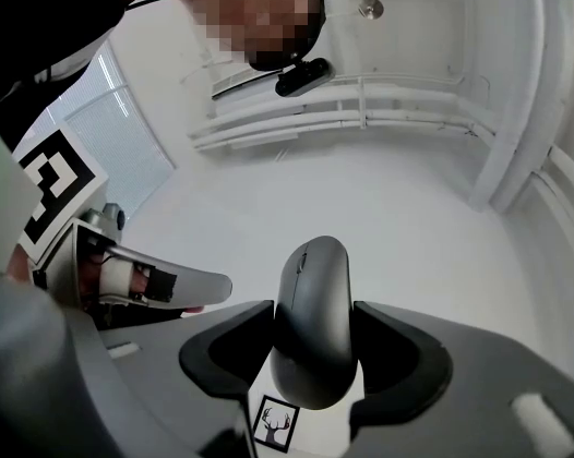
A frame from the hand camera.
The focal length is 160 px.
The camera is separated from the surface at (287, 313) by 10cm.
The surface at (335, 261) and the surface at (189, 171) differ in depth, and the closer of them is the surface at (335, 261).
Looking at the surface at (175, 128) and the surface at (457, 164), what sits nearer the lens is the surface at (457, 164).
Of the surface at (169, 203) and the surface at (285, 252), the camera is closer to the surface at (285, 252).
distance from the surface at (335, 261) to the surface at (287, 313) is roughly 5cm
